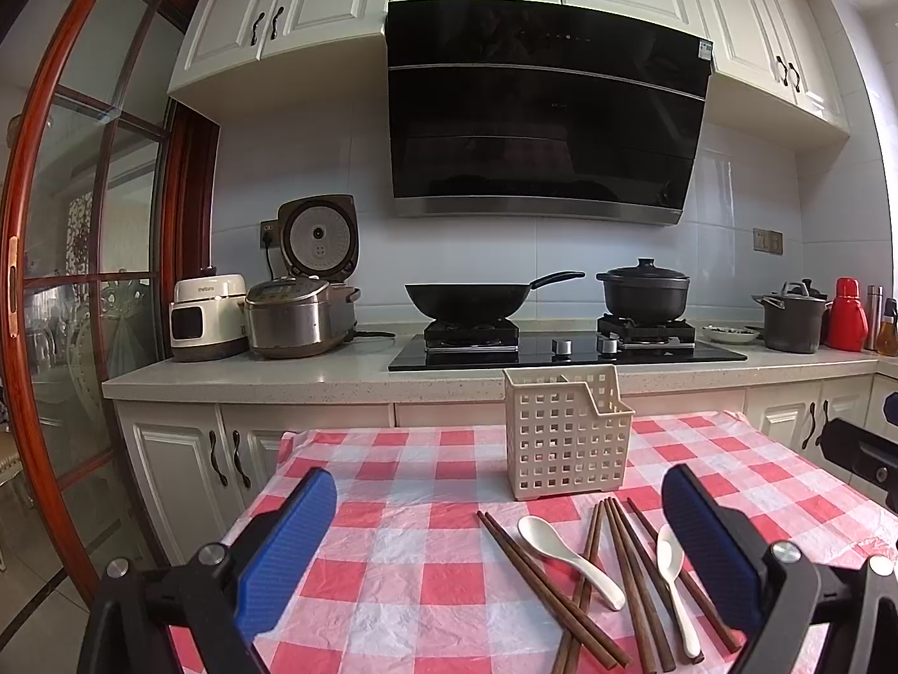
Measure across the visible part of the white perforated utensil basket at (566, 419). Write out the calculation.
Physical size ≈ 15.9 cm
Opposite edges: (567, 367), (572, 492)
Size in pixels = √((572 − 567)² + (492 − 367)²) = 125 px
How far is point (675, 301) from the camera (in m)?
0.90
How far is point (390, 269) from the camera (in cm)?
118.8
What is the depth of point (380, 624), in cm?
25.6
